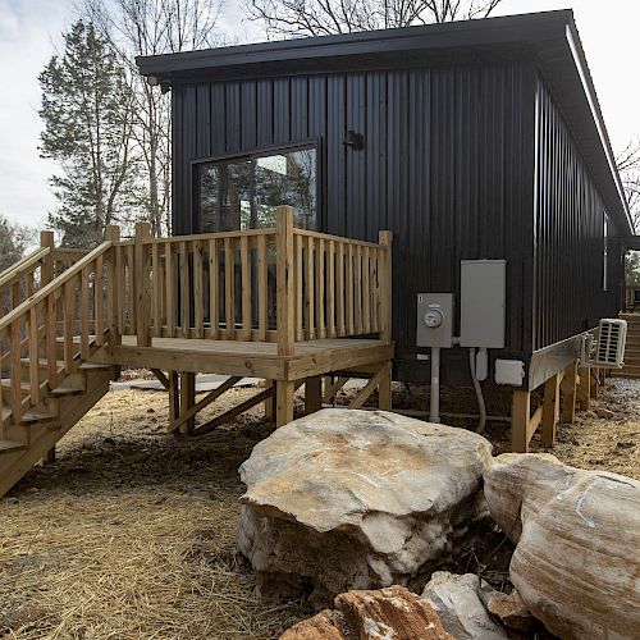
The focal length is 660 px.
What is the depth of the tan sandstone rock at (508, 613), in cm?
237.3
